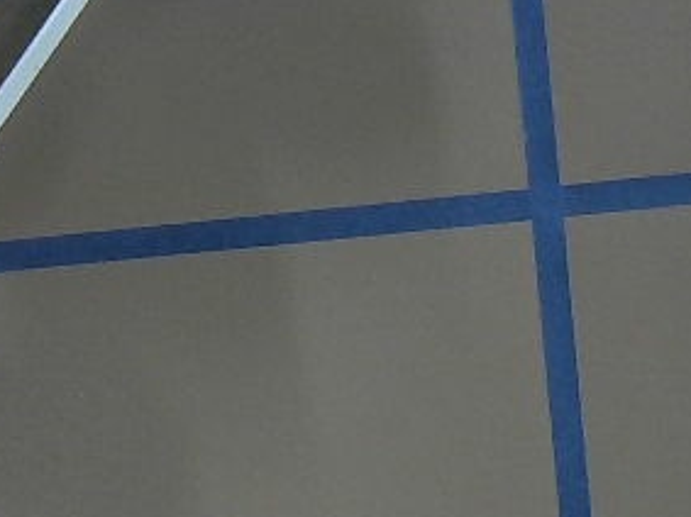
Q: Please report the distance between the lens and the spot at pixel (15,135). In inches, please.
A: 14.5 in
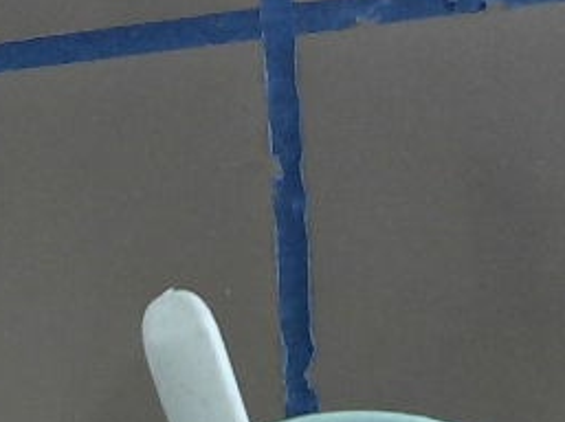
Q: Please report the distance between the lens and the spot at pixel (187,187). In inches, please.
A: 12.0 in
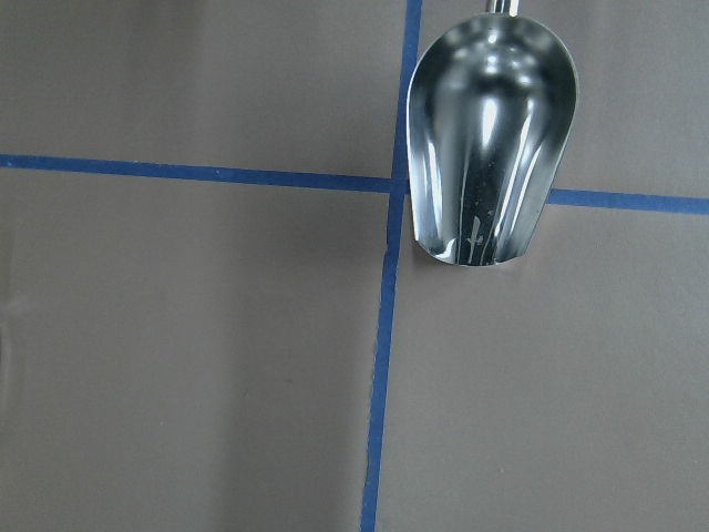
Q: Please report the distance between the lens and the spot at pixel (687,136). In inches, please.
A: 12.7 in
